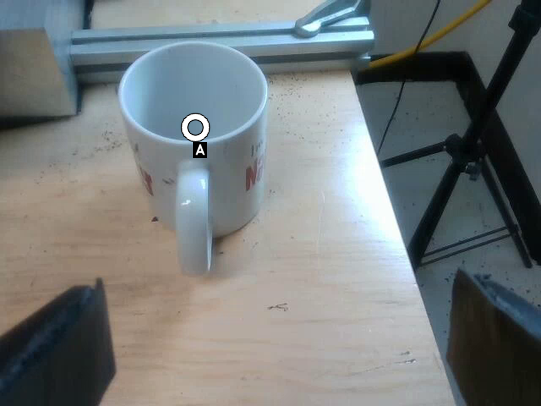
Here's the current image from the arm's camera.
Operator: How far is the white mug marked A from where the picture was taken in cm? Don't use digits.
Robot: thirty-six centimetres
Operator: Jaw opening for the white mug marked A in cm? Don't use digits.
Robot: eight centimetres
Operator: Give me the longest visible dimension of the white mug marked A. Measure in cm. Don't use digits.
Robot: twelve centimetres
